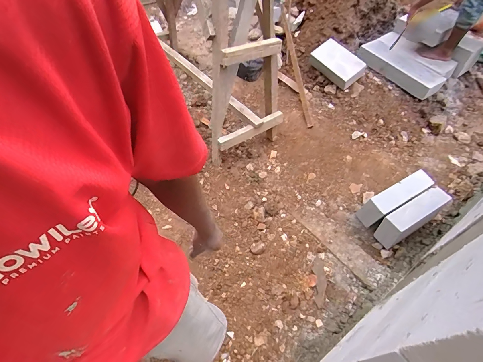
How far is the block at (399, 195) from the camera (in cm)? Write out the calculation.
Edges: (358, 220), (428, 174)
Physical size: about 43.8 cm
Apparent size = sqrt((428 - 358)^2 + (220 - 174)^2) = 84 px
Focal length: about 280 px
Depth = focal length * physical size / apparent size = 280 * 43.8 / 84 = 146.0 cm
